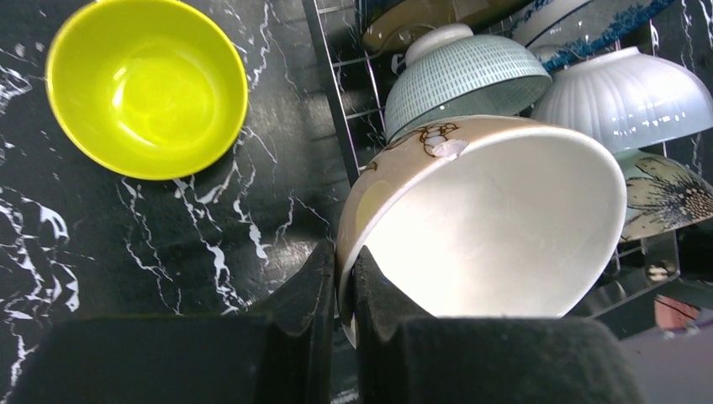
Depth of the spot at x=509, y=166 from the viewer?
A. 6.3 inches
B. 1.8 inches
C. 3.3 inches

A. 6.3 inches

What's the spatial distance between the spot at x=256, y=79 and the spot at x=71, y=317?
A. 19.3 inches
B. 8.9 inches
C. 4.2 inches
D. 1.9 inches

B. 8.9 inches

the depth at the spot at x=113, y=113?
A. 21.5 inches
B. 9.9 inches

B. 9.9 inches

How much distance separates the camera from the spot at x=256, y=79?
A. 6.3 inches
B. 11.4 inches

B. 11.4 inches

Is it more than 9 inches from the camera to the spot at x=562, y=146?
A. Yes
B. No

B. No

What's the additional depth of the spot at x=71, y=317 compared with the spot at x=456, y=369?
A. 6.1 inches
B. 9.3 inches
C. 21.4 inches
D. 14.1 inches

B. 9.3 inches

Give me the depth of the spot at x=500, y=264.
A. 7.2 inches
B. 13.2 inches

A. 7.2 inches

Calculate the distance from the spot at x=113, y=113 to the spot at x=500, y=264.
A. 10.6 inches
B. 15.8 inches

A. 10.6 inches

